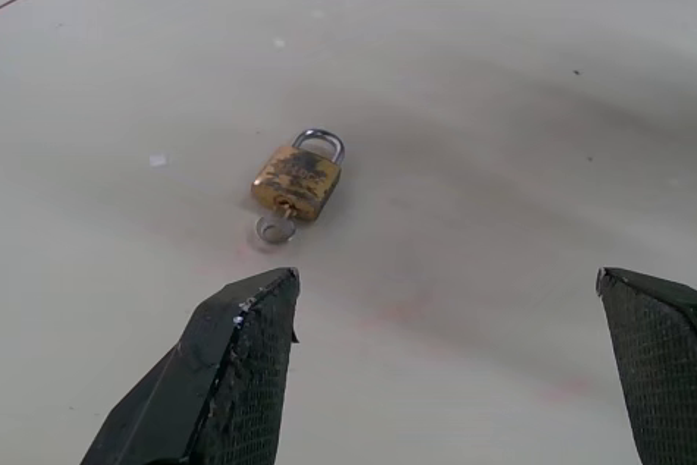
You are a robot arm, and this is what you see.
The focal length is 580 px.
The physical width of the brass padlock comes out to 2cm.
